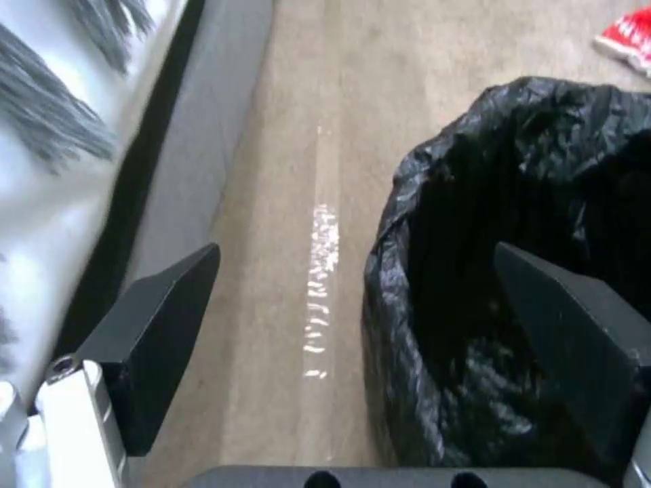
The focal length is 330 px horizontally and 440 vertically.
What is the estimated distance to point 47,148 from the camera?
15.3cm

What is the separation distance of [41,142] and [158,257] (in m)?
0.256

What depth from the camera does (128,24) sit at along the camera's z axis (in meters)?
0.190

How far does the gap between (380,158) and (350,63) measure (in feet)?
0.686

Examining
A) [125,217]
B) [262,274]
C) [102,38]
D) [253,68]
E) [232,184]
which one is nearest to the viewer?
[102,38]

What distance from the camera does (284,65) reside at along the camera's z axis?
704mm

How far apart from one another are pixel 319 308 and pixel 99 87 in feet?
1.105

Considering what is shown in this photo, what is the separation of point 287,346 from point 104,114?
0.315 m

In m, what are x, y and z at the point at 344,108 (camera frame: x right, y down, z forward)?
(0.030, -0.201, 0.633)

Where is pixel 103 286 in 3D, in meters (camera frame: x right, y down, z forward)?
(-0.174, 0.022, 0.254)

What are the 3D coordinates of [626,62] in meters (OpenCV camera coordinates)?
(0.550, -0.259, 0.609)

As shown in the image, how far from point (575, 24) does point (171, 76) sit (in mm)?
777

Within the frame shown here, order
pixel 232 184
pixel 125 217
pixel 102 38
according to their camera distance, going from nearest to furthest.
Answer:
pixel 102 38 → pixel 125 217 → pixel 232 184

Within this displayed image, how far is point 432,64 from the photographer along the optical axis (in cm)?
66.2

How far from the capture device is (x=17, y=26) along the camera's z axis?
0.140m

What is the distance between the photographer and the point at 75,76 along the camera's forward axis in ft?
0.542

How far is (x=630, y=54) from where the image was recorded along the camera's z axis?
598mm

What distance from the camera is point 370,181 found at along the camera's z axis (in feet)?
1.816

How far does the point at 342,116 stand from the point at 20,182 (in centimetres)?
53.3

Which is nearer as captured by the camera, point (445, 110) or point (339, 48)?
point (445, 110)

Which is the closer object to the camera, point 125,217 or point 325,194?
point 125,217

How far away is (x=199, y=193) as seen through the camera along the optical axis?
47.7 centimetres

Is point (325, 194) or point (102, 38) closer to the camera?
point (102, 38)
